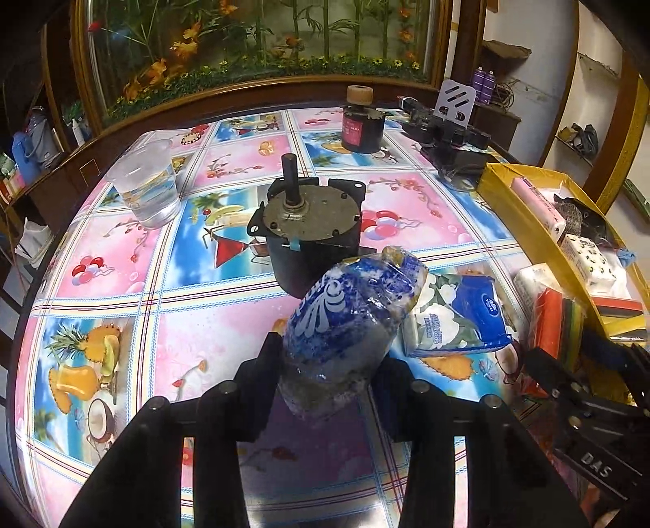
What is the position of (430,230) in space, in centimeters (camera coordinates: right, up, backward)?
(10.0, 3.9, -21.6)

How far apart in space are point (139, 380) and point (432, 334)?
19.3 cm

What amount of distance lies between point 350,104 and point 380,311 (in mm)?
296

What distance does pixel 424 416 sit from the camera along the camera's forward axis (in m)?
0.063

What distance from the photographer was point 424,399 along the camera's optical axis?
0.230ft

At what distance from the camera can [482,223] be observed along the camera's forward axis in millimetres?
230

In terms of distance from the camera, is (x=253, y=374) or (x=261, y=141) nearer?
(x=253, y=374)

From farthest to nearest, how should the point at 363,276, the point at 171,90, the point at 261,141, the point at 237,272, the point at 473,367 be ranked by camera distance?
the point at 171,90 → the point at 261,141 → the point at 237,272 → the point at 473,367 → the point at 363,276

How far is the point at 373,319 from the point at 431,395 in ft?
0.124

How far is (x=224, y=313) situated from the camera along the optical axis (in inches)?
6.40

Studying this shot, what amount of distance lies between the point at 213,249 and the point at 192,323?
7.1cm

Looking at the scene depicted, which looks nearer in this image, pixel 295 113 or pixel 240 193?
pixel 240 193

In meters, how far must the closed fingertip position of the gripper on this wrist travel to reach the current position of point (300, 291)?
0.042

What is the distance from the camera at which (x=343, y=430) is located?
0.388 feet

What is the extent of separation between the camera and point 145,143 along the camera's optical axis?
0.351 m

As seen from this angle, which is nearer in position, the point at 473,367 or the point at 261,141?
the point at 473,367

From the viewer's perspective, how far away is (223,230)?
0.699 feet

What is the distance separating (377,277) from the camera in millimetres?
107

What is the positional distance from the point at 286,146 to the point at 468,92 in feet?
0.999

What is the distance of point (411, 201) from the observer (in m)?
0.244

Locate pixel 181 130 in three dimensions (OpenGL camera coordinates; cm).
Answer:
(-30.4, 30.4, -40.7)

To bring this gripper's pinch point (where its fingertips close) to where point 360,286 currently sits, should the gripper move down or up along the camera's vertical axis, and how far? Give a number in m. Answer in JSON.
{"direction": "up", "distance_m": 0.029}

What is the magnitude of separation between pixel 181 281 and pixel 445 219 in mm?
251

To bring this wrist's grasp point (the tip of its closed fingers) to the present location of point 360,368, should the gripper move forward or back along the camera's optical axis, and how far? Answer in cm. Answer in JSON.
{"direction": "back", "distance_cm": 3.8}

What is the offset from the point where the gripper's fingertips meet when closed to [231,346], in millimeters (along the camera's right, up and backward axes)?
(-59, -12, -18)

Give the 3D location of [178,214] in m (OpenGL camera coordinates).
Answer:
(-0.156, 0.063, -0.230)

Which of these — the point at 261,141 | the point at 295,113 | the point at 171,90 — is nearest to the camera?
the point at 261,141
